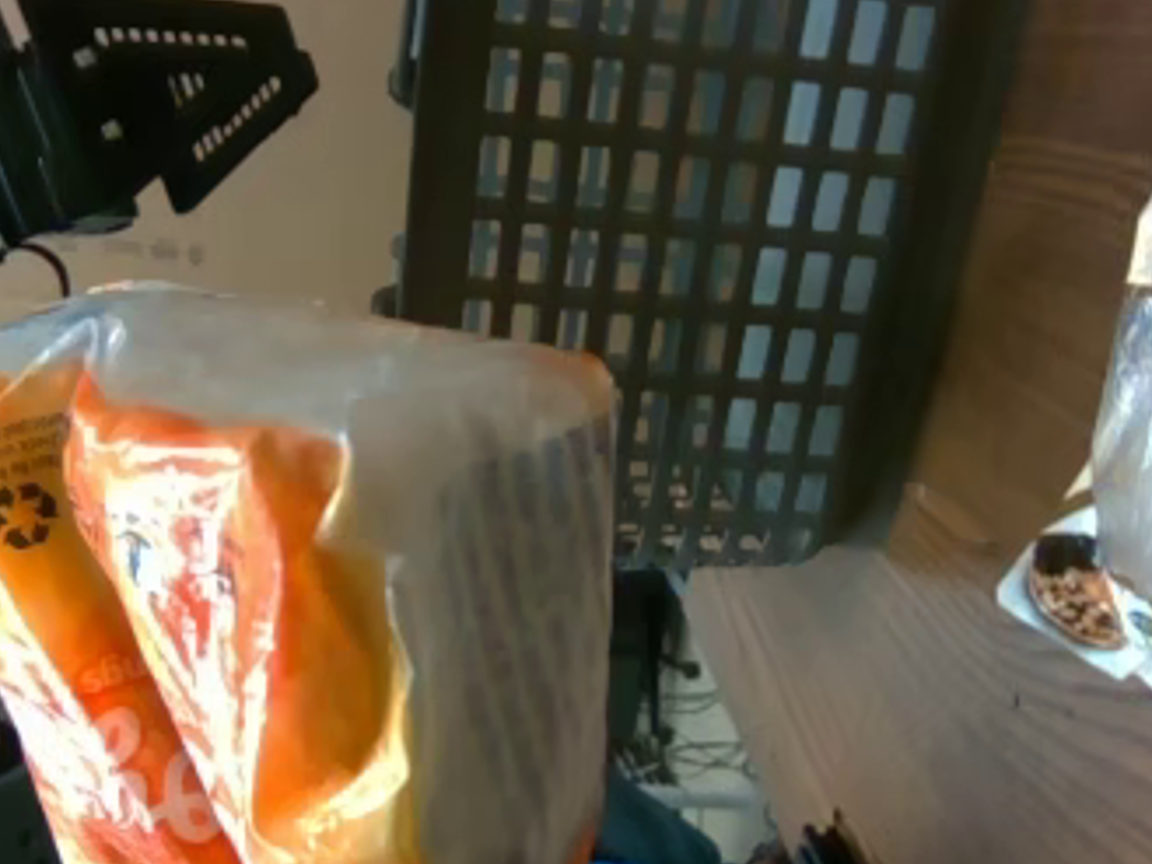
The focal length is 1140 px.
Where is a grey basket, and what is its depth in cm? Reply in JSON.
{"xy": [702, 141], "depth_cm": 51.1}
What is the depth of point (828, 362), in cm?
56.2
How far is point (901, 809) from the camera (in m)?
0.56
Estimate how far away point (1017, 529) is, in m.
0.48
